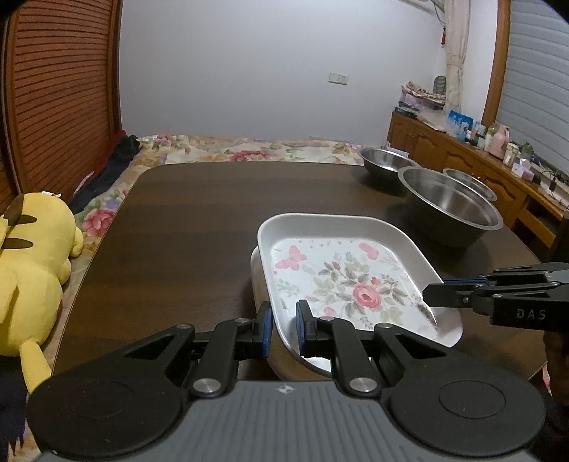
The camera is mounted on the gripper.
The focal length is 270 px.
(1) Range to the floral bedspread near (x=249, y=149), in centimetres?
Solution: The floral bedspread near (x=249, y=149) sits 128.3 cm from the camera.
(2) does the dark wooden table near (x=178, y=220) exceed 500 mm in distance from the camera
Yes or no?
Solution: No
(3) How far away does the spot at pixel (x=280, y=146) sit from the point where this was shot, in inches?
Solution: The spot at pixel (x=280, y=146) lies at roughly 54.2 in from the camera.
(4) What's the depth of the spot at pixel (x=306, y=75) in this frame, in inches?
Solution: From where the picture was taken, the spot at pixel (x=306, y=75) is about 71.0 in away.
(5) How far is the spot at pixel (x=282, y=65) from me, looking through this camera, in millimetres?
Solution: The spot at pixel (x=282, y=65) lies at roughly 1723 mm from the camera.
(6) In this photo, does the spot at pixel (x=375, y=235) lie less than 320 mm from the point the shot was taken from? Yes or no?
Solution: Yes
